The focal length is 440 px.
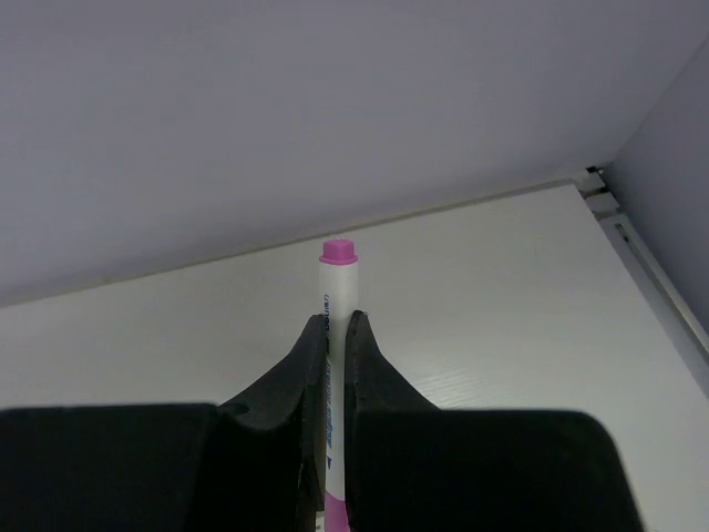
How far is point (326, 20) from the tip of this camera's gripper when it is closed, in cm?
20.9

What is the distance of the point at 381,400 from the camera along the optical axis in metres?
0.078

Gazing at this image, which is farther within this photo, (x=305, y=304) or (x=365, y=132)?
(x=305, y=304)

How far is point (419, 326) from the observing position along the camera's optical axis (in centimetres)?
39.4

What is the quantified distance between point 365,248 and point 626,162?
311 mm

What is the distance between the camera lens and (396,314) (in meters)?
0.401

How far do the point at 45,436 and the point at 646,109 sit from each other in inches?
20.11

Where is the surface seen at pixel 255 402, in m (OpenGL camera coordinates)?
(-0.018, -0.024, -0.077)

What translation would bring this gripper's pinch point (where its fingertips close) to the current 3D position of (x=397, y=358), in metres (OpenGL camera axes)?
(0.040, -0.058, -0.231)

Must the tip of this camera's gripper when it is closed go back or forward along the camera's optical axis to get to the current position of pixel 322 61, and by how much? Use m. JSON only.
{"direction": "forward", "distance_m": 0.141}

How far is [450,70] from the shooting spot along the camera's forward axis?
1.053 ft

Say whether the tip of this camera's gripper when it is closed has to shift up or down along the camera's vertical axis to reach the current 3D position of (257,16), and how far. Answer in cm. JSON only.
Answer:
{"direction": "up", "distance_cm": 16.8}

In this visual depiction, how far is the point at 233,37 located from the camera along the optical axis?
0.860ft

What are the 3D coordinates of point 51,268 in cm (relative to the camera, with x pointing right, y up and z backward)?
(-28.5, 0.0, -40.5)

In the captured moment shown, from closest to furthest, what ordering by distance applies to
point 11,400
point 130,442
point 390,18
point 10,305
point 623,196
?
point 130,442 < point 390,18 < point 11,400 < point 10,305 < point 623,196

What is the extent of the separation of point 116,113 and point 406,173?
24.1 centimetres

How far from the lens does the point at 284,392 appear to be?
0.272 ft

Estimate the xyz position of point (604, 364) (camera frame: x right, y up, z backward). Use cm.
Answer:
(21.5, -8.2, -37.6)

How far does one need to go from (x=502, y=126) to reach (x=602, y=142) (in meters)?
0.133

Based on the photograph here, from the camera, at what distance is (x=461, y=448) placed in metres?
0.032

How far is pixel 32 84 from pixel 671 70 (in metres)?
0.483

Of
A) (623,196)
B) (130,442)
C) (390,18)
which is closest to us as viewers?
(130,442)

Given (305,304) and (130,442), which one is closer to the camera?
(130,442)

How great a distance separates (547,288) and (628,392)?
4.29 inches

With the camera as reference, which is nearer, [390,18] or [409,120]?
[390,18]

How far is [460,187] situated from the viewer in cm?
45.4

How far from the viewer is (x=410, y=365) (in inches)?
14.84
